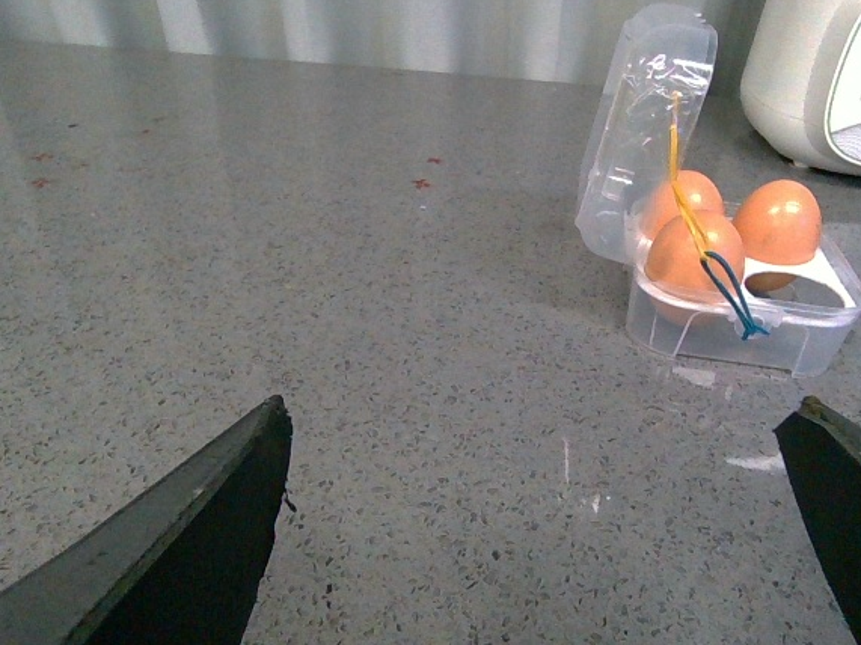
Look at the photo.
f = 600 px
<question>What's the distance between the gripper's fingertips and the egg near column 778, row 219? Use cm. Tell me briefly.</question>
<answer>Around 23.9 cm to the egg near column 778, row 219.</answer>
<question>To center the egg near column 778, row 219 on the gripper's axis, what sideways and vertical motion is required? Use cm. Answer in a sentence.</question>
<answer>Move 13.5 cm to the right and 4.5 cm down.</answer>
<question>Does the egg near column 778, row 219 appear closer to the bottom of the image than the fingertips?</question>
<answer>No.</answer>
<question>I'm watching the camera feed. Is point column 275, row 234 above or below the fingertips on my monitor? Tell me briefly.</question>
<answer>In the photo, point column 275, row 234 is above the fingertips.</answer>
